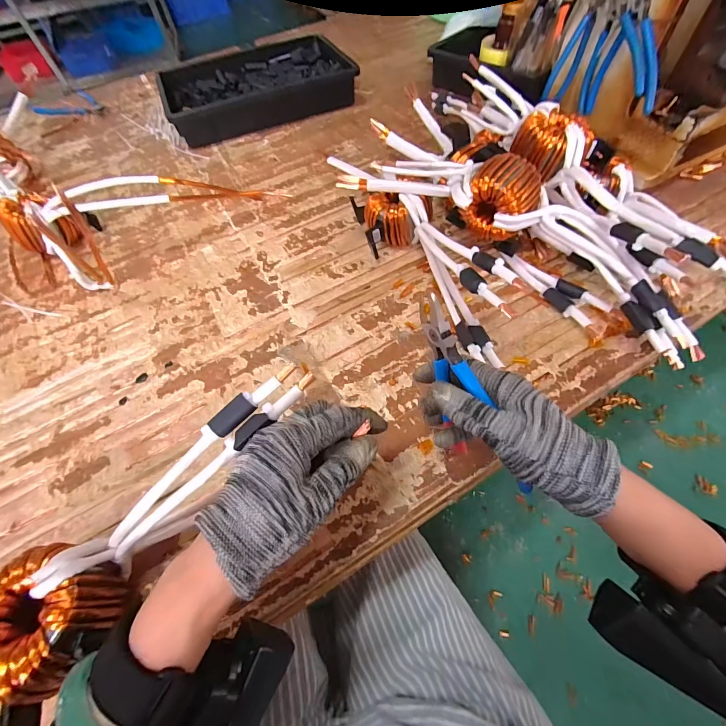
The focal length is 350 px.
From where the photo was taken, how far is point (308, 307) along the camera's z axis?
42.8 cm

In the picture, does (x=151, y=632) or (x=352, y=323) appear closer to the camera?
(x=151, y=632)

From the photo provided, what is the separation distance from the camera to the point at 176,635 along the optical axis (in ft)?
0.554

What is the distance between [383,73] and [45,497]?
97.2cm

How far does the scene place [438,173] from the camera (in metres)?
0.421

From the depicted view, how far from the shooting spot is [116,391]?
380 mm

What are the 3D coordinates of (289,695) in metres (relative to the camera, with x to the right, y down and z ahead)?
(-0.070, 0.317, 0.329)

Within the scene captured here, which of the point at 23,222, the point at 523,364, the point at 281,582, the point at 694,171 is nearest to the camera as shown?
the point at 281,582

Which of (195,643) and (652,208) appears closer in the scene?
(195,643)

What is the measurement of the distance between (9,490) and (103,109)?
0.842 meters

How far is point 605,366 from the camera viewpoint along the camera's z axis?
13.91 inches

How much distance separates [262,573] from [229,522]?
0.106 ft

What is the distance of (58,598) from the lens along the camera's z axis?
225 millimetres

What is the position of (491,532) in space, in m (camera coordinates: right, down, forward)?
(0.340, 0.450, 0.917)

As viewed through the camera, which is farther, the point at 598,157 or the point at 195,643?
the point at 598,157

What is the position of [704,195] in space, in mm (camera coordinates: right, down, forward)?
(486, -238, 492)

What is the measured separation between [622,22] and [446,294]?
0.442m

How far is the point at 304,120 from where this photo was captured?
0.684m

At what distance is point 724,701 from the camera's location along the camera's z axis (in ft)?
0.580

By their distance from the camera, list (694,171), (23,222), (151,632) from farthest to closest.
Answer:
(694,171) → (23,222) → (151,632)

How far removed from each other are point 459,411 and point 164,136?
811mm

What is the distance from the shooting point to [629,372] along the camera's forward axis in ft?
1.157

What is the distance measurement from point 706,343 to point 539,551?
97.2cm
